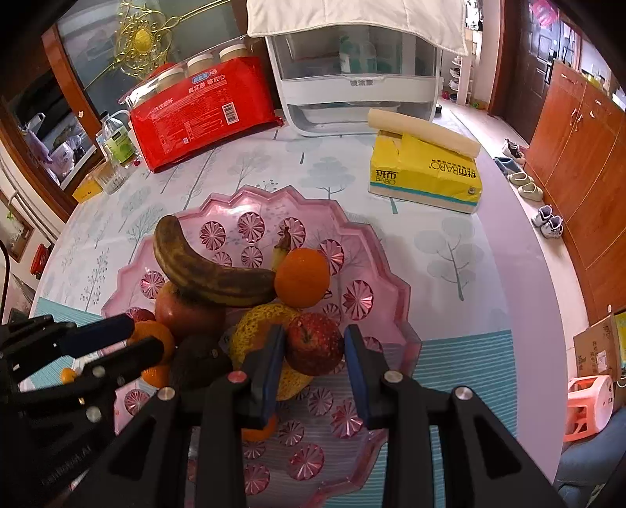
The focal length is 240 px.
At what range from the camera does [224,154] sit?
1.252ft

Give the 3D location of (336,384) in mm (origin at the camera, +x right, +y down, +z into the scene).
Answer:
(16, 82, 156)

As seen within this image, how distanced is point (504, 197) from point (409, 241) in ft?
0.613

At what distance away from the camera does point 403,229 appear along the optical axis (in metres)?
0.245

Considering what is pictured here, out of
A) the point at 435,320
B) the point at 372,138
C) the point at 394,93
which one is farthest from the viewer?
the point at 372,138

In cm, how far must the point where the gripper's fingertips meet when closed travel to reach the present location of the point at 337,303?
5.7

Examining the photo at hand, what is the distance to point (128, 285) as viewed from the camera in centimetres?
19.0

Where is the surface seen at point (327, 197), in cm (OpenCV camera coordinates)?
(1.7, -8.7, 28.3)

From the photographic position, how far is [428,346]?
0.183 metres

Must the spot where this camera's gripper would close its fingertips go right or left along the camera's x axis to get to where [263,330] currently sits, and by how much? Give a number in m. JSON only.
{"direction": "left", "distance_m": 0.033}

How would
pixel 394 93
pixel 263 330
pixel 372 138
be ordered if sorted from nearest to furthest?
pixel 263 330, pixel 394 93, pixel 372 138

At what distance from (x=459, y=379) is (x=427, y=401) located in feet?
0.458

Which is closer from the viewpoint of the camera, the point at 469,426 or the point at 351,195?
the point at 469,426

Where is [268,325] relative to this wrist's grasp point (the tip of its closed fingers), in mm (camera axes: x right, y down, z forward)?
(-31, 0, 21)

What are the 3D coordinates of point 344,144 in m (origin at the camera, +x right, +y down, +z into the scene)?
(0.048, -0.196, 0.338)

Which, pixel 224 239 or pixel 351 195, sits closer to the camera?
pixel 224 239

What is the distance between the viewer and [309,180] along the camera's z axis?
305 mm

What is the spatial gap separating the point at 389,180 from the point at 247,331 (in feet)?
0.702

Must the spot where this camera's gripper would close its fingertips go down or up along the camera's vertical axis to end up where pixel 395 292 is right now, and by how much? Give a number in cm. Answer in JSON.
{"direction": "up", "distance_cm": 2.1}

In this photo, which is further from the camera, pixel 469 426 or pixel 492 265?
pixel 492 265

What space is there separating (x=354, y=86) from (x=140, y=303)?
376mm

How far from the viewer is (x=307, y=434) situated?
13.7 centimetres

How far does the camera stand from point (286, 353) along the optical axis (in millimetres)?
115

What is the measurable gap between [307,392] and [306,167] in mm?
287

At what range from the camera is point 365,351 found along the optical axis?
95 mm

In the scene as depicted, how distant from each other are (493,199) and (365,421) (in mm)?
328

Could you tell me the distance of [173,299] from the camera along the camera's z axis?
6.49 inches
